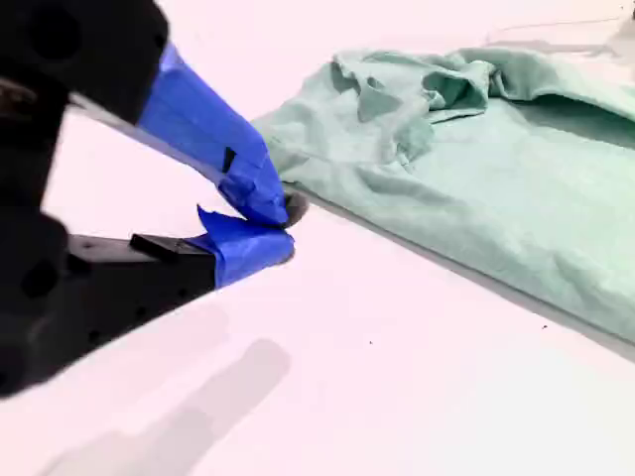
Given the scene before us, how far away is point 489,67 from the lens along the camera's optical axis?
0.714 feet

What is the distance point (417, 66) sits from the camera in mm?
215

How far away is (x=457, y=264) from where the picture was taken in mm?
164

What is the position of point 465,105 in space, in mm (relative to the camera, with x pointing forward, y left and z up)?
(215, -63, 68)

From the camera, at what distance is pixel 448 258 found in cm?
16.7

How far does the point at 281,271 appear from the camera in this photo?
0.169 m

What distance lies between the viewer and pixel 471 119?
0.213 meters

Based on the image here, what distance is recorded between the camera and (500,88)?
0.729ft

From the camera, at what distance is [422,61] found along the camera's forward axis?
0.715 feet

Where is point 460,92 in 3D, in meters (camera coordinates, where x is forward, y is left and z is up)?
(0.215, -0.060, 0.075)

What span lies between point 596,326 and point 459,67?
14.8cm

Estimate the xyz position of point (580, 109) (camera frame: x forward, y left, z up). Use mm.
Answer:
(211, -117, 64)

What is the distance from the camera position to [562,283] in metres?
0.143

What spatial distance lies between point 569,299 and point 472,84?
12.2cm
